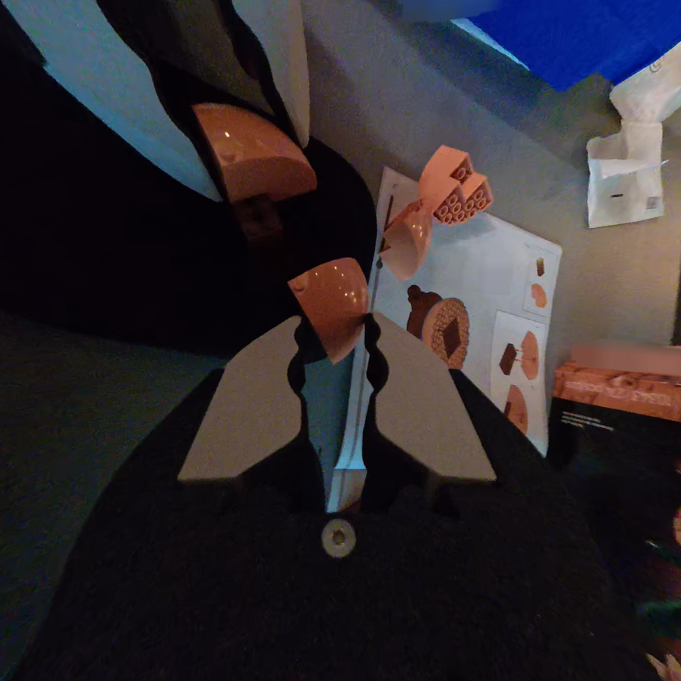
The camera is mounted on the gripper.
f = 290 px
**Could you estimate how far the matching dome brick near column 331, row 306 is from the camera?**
5.0 in.

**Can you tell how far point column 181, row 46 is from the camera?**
5.6 in.

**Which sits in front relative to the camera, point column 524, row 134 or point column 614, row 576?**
Point column 614, row 576.

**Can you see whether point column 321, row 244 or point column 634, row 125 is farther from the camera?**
Point column 634, row 125.

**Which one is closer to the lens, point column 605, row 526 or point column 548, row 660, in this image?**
Point column 548, row 660.

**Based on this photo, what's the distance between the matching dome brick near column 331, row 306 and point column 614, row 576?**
10.4 in.

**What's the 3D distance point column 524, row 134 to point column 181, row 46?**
9.6 in.

